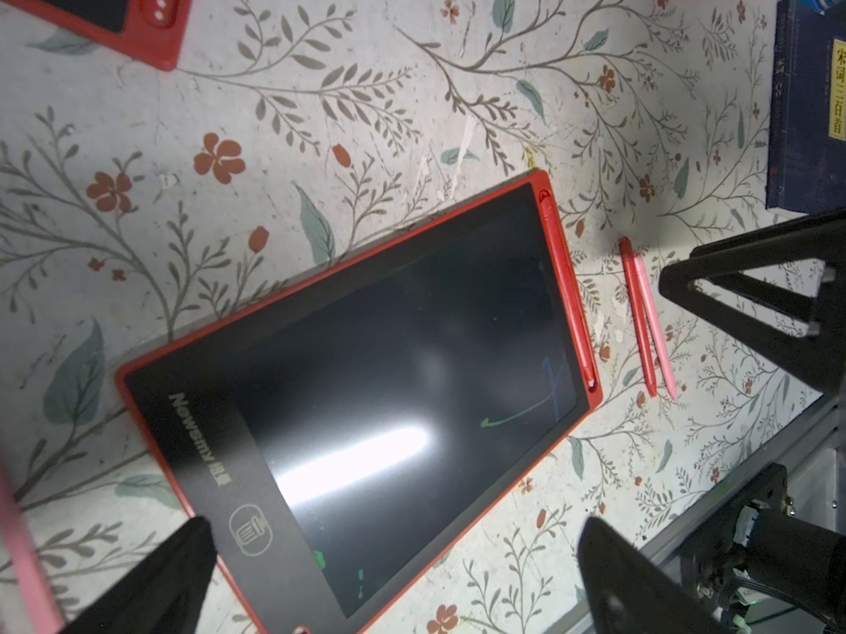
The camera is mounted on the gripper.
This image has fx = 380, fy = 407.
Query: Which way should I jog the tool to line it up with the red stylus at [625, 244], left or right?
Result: right
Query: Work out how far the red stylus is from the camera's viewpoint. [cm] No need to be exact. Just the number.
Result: 25
